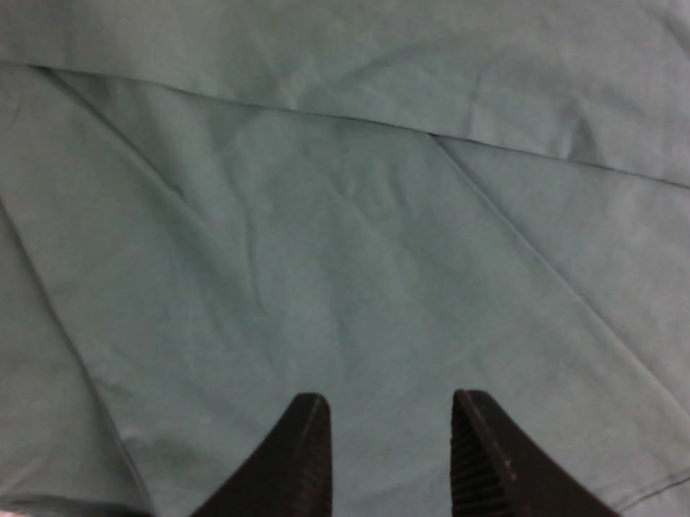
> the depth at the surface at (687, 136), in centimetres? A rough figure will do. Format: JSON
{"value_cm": 29}
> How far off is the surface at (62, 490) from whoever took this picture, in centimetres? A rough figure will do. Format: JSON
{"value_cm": 30}
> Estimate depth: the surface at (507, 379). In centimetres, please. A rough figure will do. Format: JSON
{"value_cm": 29}
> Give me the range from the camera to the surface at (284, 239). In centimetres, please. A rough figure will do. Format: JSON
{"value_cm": 29}
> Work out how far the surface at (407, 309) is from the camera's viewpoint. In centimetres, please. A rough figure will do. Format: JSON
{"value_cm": 29}
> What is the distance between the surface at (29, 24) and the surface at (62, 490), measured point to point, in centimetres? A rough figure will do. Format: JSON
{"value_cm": 20}
